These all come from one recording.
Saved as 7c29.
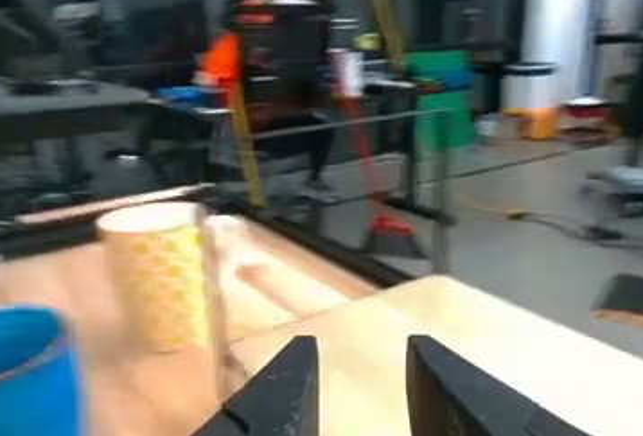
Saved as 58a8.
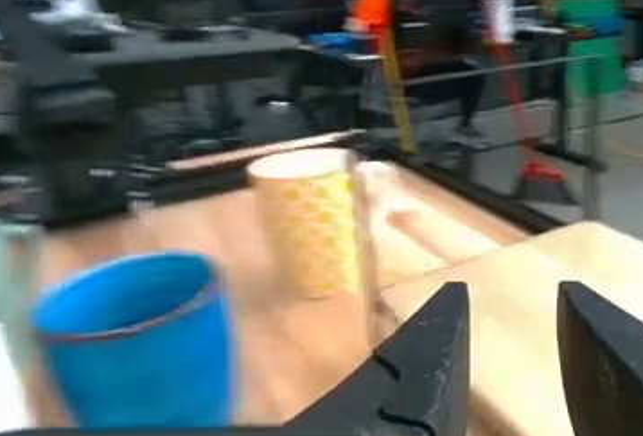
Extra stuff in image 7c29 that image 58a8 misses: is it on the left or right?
right

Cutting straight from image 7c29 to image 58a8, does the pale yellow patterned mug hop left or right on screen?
right

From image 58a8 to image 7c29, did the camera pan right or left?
right

